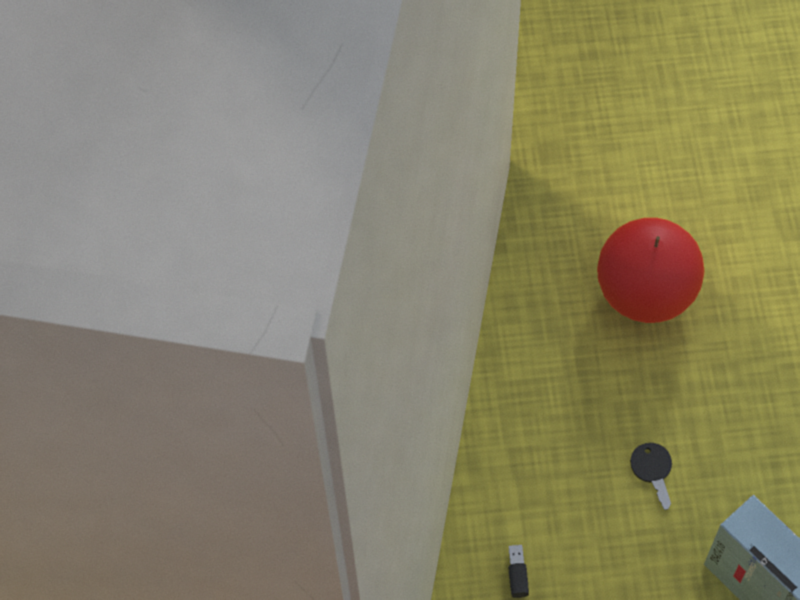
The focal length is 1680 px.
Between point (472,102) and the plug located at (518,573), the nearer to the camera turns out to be point (472,102).
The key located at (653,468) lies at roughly 105.5 centimeters from the camera.
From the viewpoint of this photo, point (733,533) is 96.3 centimeters away.
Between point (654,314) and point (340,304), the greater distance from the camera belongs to point (654,314).
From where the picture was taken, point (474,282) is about 97.3 centimeters away.
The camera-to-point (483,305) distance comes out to 110.5 centimeters.
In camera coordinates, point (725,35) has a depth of 121.4 centimeters.
